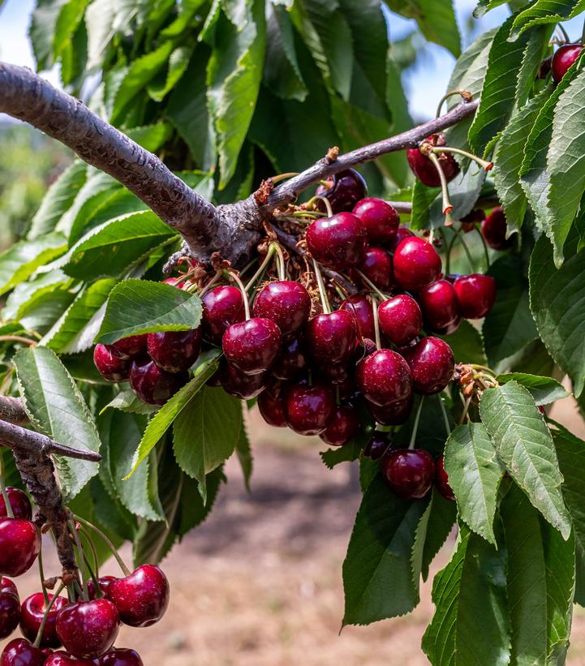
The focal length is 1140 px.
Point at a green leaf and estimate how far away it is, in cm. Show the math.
Location: (526, 449)
Edge pixels: (497, 388), (567, 537)
Size in the image = √((567 - 497)² + (537 - 388)²) = 165 px
Physical size ≈ 6.6 cm
Distance from the camera = focal length × physical size / size in the image = 1140 × 6.6 / 165 = 45.6 cm
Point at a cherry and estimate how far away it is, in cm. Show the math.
Location: (88, 628)
Edge pixels: (61, 642), (117, 612)
Size in the image = √((117 - 61)² + (642 - 612)²) = 64 px
Physical size ≈ 2.5 cm
Distance from the camera = focal length × physical size / size in the image = 1140 × 2.5 / 64 = 44.5 cm
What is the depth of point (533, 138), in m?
0.470
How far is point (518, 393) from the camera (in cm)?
47.4
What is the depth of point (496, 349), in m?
0.604
